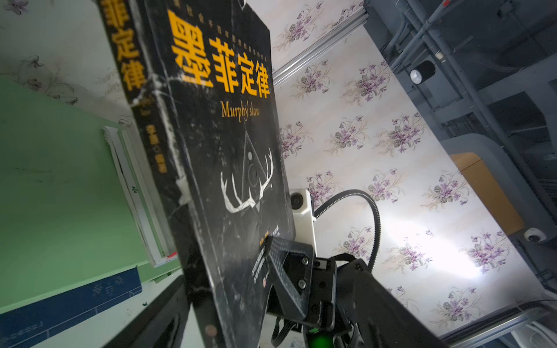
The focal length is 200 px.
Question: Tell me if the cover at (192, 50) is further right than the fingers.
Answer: no

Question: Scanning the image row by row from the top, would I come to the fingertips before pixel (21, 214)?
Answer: no

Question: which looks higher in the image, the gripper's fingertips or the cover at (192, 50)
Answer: the cover at (192, 50)

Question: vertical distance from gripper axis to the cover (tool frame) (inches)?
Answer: 3.7 inches up

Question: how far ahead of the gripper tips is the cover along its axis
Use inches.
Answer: 1.9 inches

